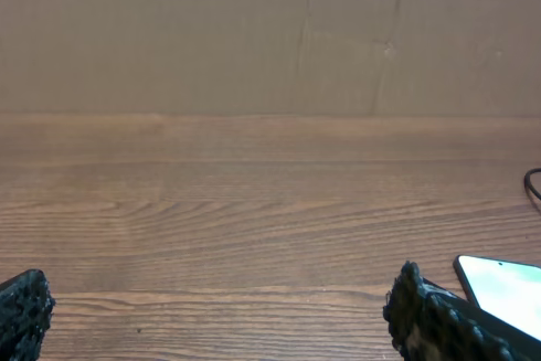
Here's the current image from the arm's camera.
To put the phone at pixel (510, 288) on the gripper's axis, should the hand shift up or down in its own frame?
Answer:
down
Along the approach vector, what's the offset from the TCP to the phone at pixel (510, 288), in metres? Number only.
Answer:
0.154
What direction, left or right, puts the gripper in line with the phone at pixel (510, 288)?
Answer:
right
